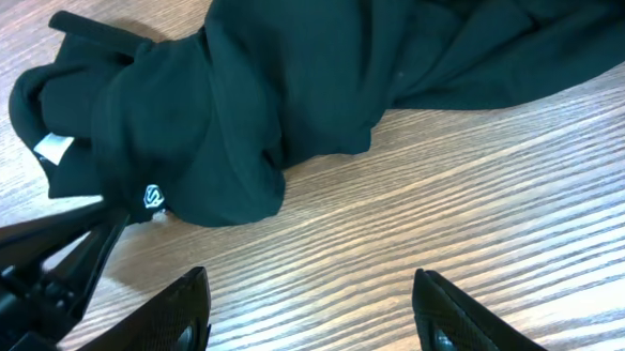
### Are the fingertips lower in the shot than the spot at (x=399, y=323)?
No.

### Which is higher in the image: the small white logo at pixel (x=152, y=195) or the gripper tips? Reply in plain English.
The small white logo at pixel (x=152, y=195) is higher in the image.

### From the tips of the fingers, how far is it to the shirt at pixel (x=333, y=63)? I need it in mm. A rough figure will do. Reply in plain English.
From the fingertips, the distance to the shirt at pixel (x=333, y=63) comes to 154 mm.

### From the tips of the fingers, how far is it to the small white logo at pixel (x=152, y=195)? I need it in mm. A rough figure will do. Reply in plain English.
From the fingertips, the distance to the small white logo at pixel (x=152, y=195) comes to 183 mm.

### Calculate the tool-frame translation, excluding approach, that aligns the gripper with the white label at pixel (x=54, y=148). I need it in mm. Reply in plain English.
To center the white label at pixel (x=54, y=148) on the tool axis, the gripper moves 202 mm left and 30 mm down.

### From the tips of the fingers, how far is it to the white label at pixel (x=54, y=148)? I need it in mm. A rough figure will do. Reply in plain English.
From the fingertips, the distance to the white label at pixel (x=54, y=148) comes to 263 mm.

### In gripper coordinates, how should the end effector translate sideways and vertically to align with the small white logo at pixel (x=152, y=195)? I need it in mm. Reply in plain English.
The in-plane displacement from the gripper axis to the small white logo at pixel (x=152, y=195) amounts to 115 mm left and 51 mm down.

